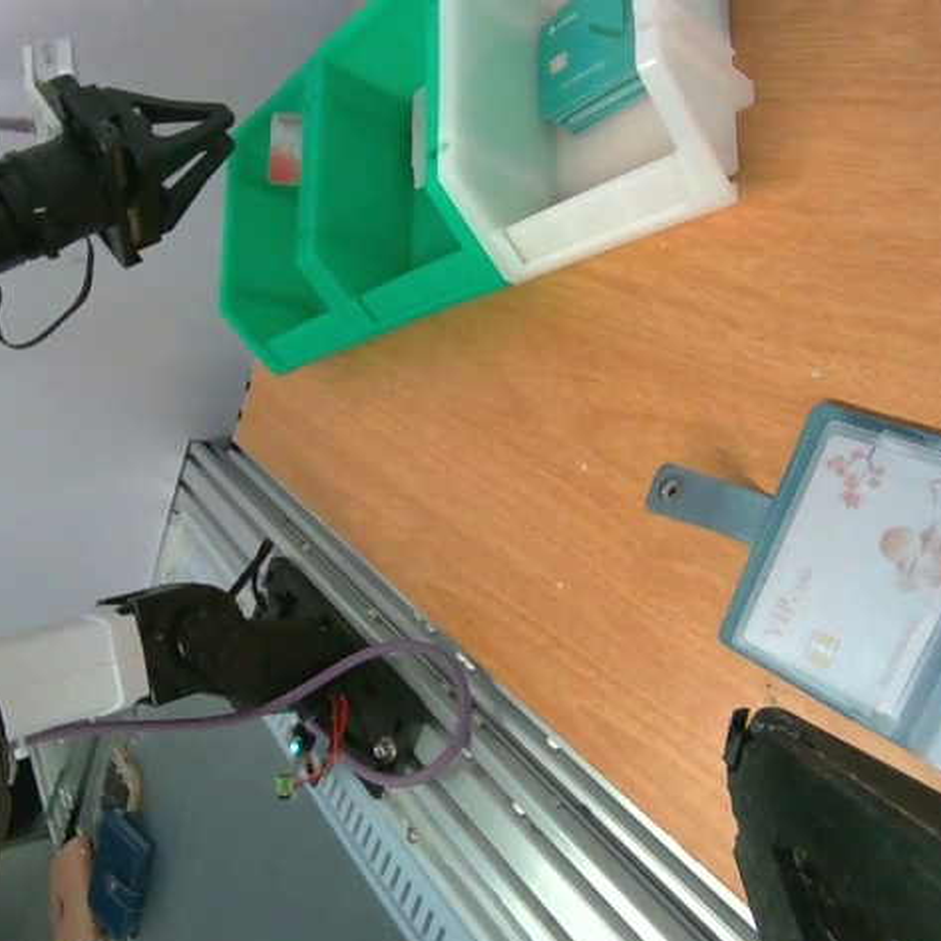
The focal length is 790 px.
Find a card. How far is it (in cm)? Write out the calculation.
Position in the image: (890, 518)
Edge pixels: (810, 685), (923, 448)
Apparent size = sqrt((923 - 810)^2 + (685 - 448)^2) = 263 px
Actual size: about 9.3 cm
Distance = focal length * actual size / apparent size = 790 * 9.3 / 263 = 27.9 cm
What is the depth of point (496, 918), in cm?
39.9
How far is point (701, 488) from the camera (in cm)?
31.5
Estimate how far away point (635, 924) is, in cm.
34.0
